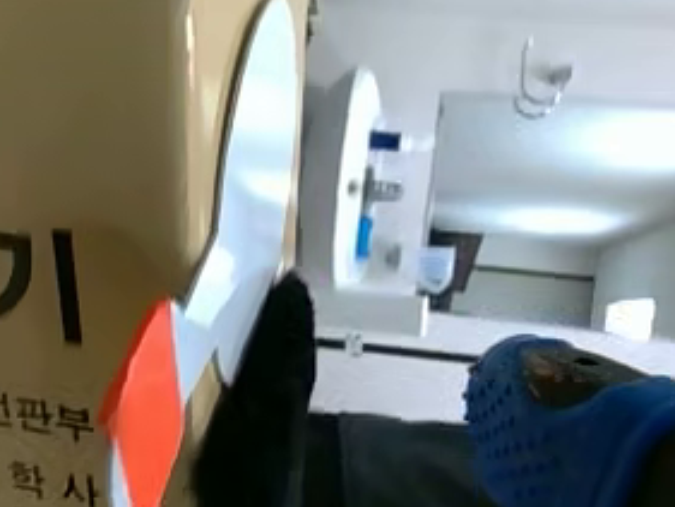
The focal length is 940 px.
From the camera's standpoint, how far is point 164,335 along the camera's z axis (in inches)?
4.62

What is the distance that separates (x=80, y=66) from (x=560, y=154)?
2652 mm

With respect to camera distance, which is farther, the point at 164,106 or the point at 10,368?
the point at 10,368

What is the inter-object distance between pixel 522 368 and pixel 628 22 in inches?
105.23

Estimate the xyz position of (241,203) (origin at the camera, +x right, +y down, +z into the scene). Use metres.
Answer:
(-0.016, -0.008, 0.155)

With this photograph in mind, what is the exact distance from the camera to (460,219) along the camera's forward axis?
2.737 meters

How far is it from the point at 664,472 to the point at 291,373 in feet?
0.343

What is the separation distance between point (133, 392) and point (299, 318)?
0.095 meters

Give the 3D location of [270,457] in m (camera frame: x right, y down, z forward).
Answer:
(-0.012, 0.037, 0.171)

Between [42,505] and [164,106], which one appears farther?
[42,505]

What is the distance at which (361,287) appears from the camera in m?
2.406

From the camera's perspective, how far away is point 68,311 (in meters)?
0.140

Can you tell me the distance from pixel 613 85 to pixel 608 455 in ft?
8.673

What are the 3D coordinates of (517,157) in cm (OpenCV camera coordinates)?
(47.7, -25.5, 269.7)

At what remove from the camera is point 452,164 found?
2.713m

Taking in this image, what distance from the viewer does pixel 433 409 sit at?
2.581m

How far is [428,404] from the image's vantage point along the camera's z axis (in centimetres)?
258.2

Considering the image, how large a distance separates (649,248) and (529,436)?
2.719m

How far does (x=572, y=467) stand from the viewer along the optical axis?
0.335ft

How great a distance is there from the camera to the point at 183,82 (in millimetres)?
121

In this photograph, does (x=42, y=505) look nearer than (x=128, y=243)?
No
